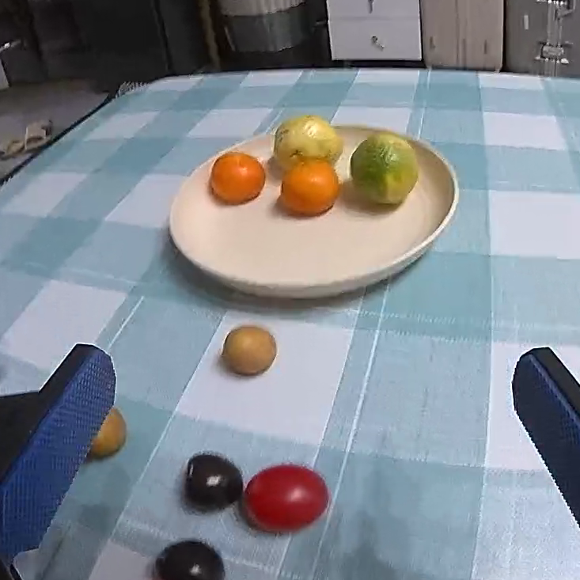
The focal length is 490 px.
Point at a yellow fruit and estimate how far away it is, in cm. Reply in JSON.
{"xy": [306, 138], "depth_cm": 35.8}
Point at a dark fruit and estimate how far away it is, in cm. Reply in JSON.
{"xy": [187, 566], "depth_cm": 14.0}
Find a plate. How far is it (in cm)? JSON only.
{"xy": [267, 252], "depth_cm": 31.8}
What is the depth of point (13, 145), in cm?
173.5
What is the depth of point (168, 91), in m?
0.63
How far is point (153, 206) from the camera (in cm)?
38.8
